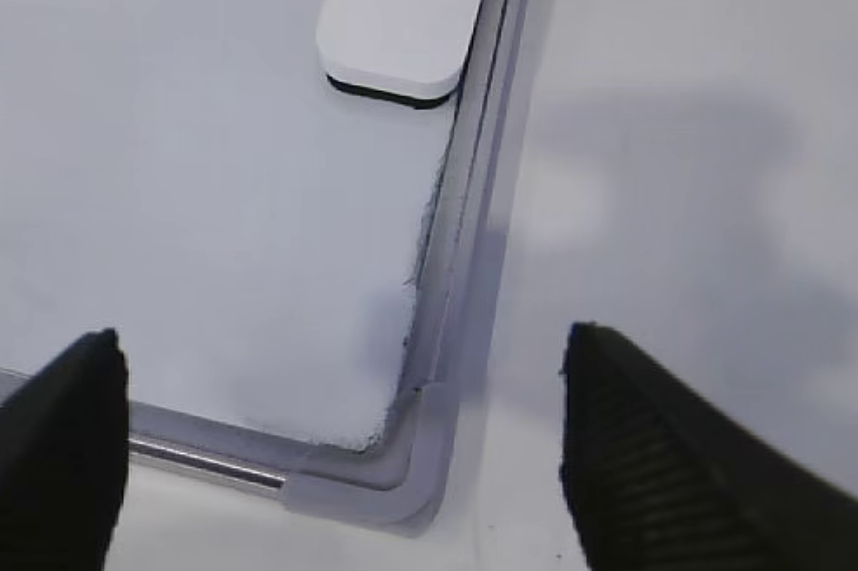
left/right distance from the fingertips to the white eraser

28 millimetres right

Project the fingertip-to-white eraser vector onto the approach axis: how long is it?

248 millimetres

